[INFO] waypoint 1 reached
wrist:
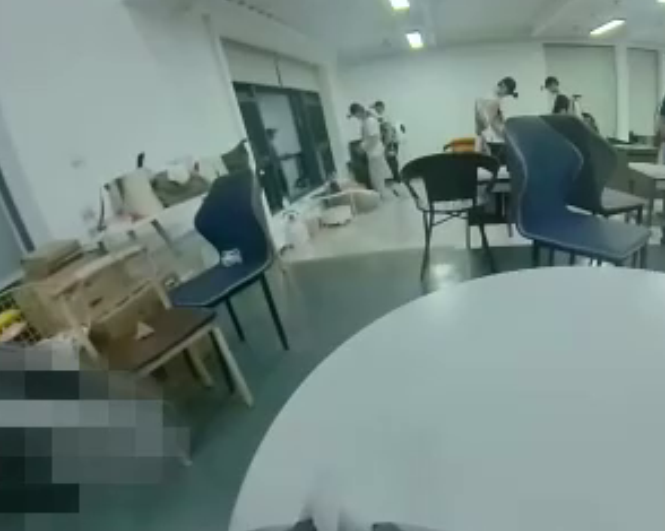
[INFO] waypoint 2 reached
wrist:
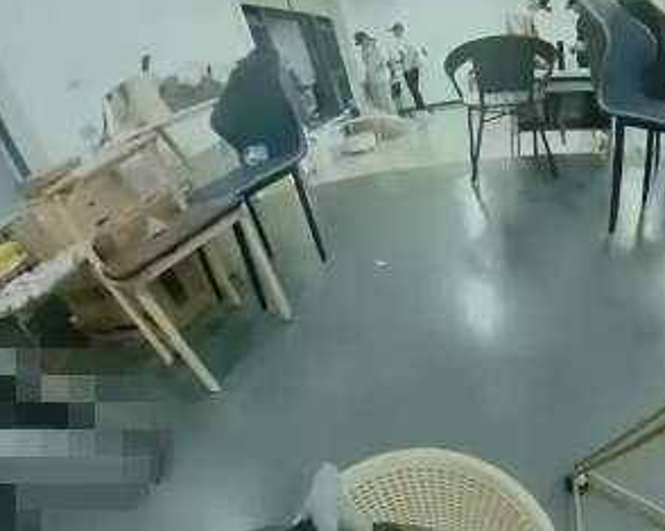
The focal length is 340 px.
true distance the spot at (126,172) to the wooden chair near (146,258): 1.0 meters.
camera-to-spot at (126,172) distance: 1.5 meters.
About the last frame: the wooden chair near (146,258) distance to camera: 0.8 meters.
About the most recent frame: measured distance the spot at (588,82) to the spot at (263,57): 1.7 meters.
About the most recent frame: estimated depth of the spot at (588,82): 1.6 meters.
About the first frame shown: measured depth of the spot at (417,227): 3.1 meters.
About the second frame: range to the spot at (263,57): 1.2 meters.
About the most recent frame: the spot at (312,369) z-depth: 0.9 meters.
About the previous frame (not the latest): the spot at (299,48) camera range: 4.9 meters.
